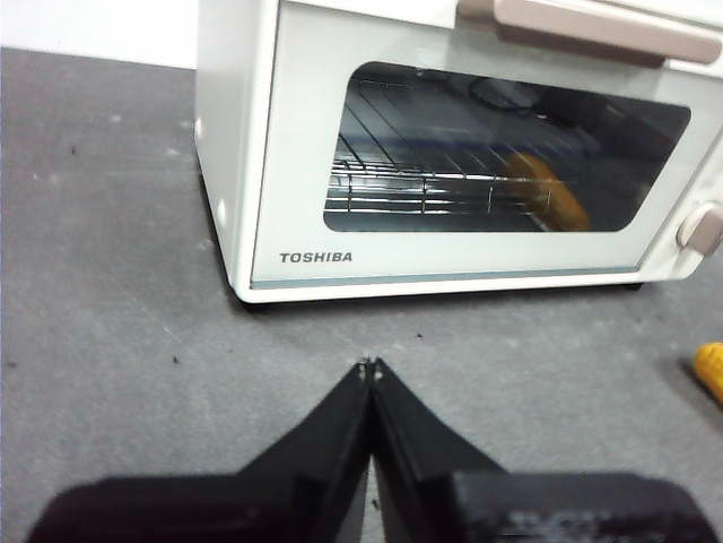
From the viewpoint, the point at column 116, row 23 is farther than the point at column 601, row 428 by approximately 32.9 cm.
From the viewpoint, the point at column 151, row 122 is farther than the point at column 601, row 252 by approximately 14.7 cm.
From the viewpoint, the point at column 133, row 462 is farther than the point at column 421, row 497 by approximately 15.1 cm.
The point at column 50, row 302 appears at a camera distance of 28.3 cm.
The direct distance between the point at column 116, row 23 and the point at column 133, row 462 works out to 59.3 cm.
